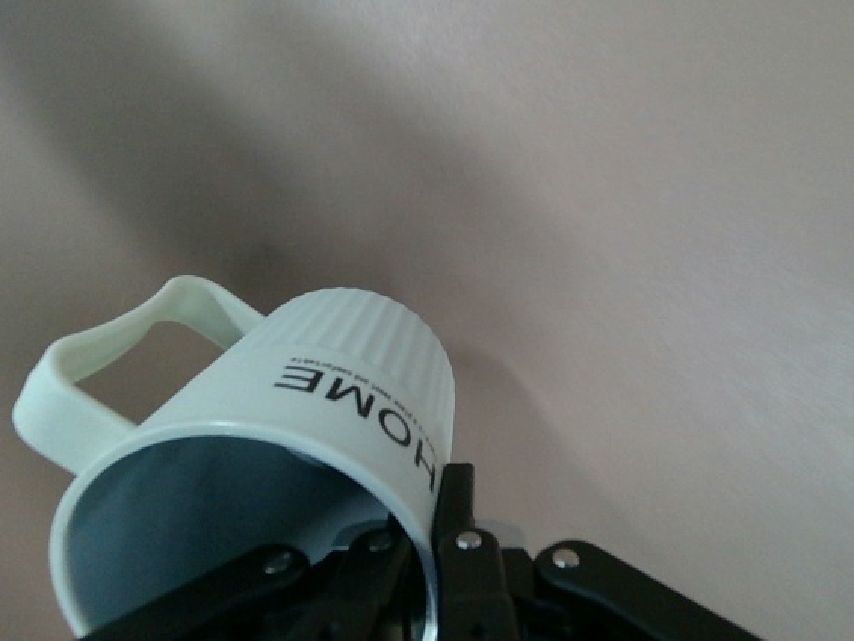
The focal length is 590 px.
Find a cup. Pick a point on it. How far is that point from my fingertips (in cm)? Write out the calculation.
Where the fingertips would meet: at (439, 493), depth: about 16.4 cm
Cup: at (312, 436), depth: about 11.9 cm
Forward = object depth - fingertip depth = 11.9 - 16.4 = -4.5 cm
Right of the fingertips: about -2.3 cm
Down from the fingertips: about -2.8 cm
Total distance = sqrt(forward^2 + right^2 + down^2) = sqrt((-4.5)^2 + (-2.3)^2 + (-2.8)^2) = 5.8 cm
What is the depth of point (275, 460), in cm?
20.7
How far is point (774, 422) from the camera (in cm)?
24.8
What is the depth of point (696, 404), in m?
0.25
